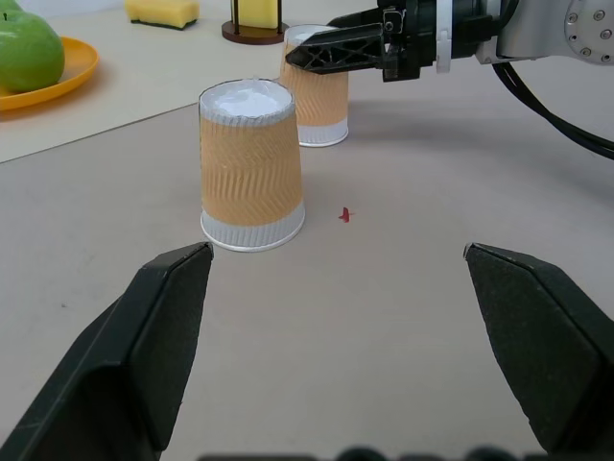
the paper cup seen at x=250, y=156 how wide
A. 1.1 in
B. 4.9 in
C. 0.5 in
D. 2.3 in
D. 2.3 in
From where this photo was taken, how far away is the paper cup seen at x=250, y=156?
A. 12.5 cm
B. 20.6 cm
B. 20.6 cm
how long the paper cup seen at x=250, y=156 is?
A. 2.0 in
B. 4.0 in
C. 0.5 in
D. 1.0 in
B. 4.0 in
